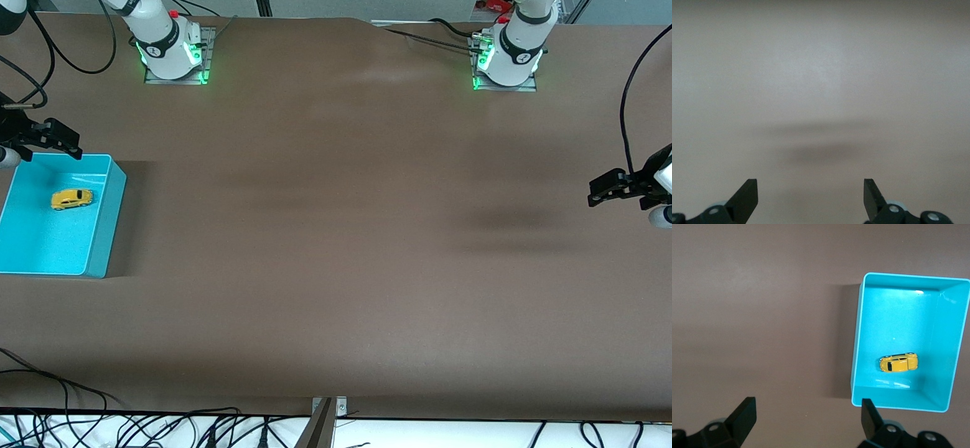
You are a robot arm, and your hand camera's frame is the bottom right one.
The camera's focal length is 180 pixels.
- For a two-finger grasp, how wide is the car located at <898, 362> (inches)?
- 1.8 in.
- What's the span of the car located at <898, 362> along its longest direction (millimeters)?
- 105 mm.
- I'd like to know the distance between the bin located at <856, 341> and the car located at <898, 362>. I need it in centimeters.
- 14.5 cm.
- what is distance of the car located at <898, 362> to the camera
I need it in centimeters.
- 49.1 cm.
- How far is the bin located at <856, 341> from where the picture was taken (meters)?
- 0.443 m.
